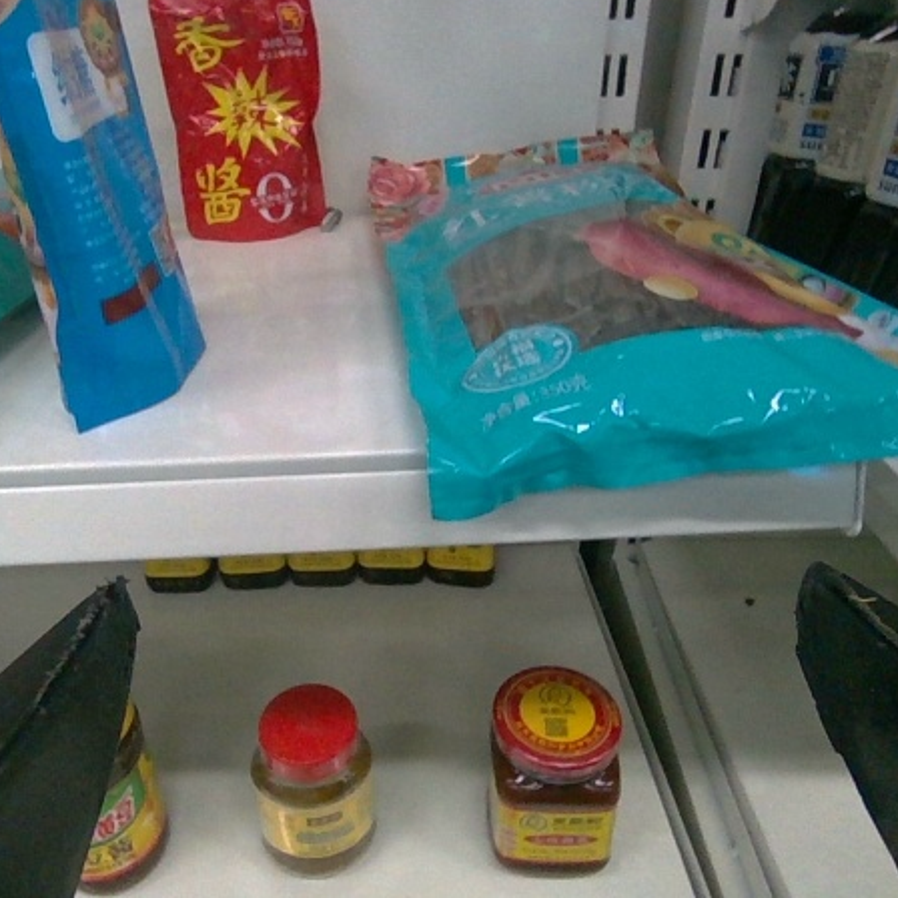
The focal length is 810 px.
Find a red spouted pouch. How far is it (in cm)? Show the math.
Location: (235, 105)
Opposite edges: (169, 101), (319, 74)
Size in the image = √((319 - 169)² + (101 - 74)²) = 152 px
Real size ≈ 9.6 cm
Depth = focal length · real size / size in the image = 810 · 9.6 / 152 = 51.2 cm
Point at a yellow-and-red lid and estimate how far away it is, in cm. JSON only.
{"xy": [552, 766], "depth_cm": 41.4}
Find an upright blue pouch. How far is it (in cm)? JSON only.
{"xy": [81, 177], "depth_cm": 27.6}
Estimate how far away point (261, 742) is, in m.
0.430
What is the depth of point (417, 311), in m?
0.371
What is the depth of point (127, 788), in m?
0.434
